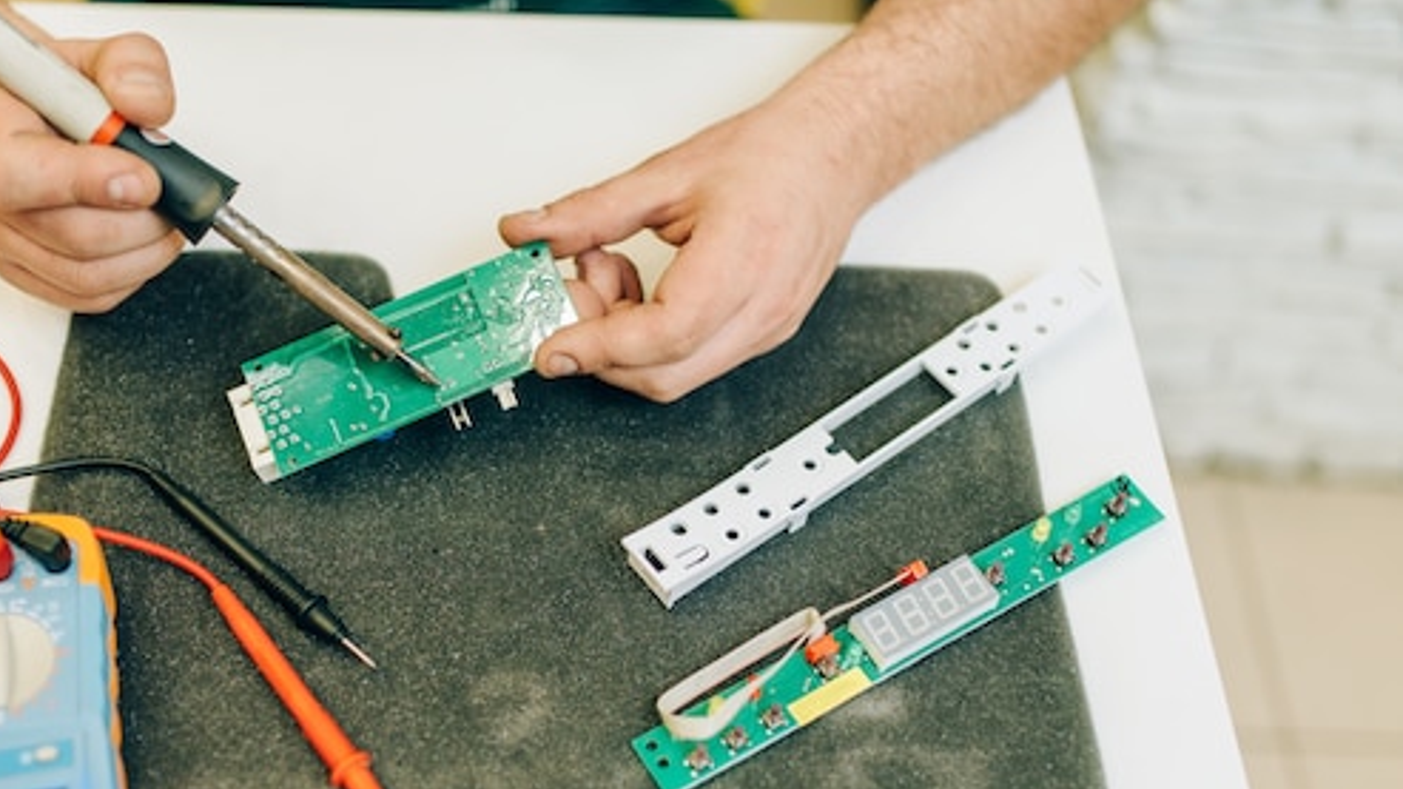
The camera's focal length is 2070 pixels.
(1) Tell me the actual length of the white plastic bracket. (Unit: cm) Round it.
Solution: About 23 centimeters
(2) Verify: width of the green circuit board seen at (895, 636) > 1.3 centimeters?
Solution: Yes
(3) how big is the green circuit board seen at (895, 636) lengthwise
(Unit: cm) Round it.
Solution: About 23 centimeters
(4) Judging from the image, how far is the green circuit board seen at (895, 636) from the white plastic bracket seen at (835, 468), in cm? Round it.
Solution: About 8 centimeters
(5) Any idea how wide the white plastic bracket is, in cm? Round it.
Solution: About 3 centimeters
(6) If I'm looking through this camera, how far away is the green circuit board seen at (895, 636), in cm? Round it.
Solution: About 83 centimeters
